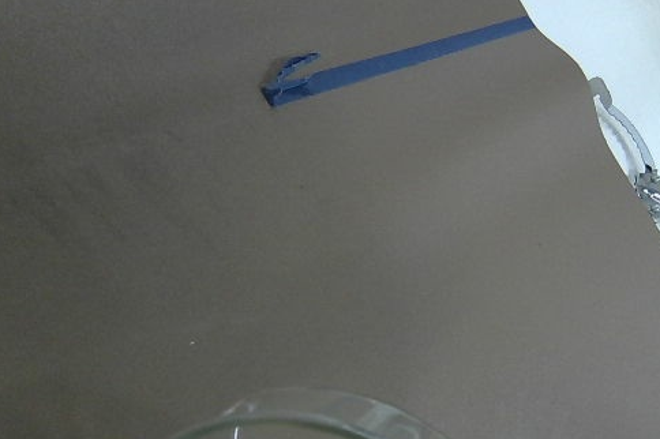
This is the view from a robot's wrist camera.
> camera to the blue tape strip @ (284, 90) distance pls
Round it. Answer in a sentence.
The depth of the blue tape strip @ (284, 90) is 28 cm.
